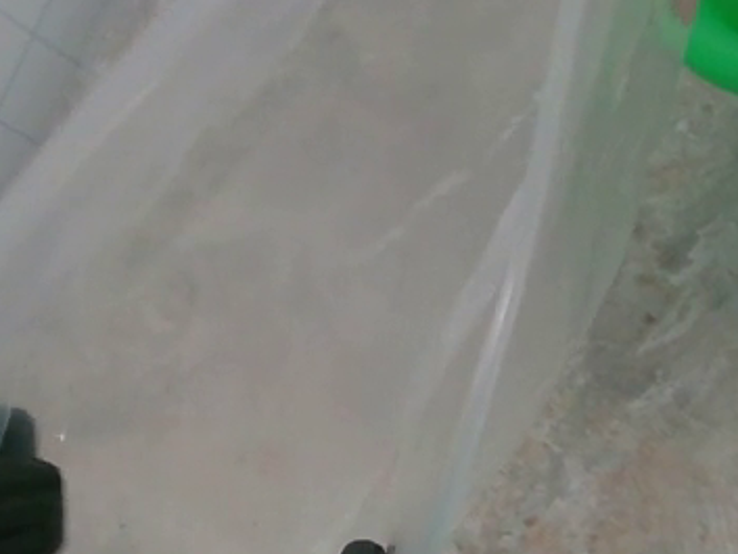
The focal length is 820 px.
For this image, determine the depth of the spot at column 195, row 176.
52.5 cm.
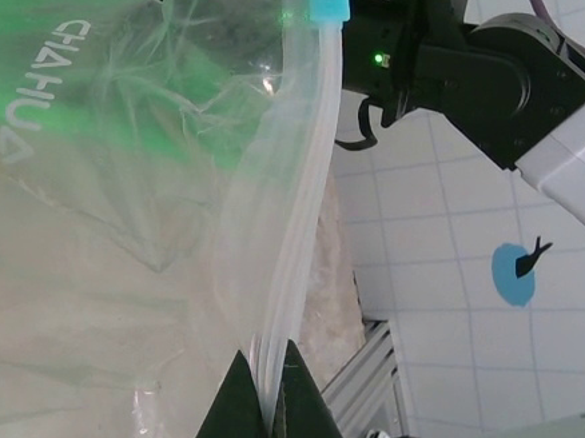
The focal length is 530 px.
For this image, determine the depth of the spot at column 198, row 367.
43.0 cm.
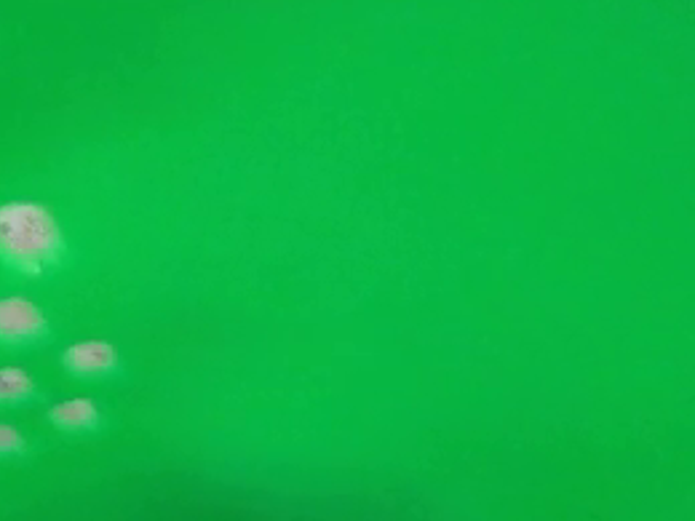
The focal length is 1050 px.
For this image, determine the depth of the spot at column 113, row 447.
9.7 cm.
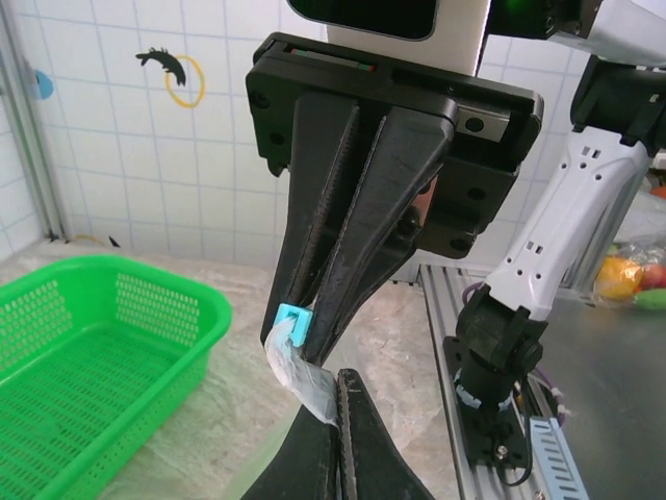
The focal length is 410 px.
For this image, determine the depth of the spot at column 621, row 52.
30.8 cm.
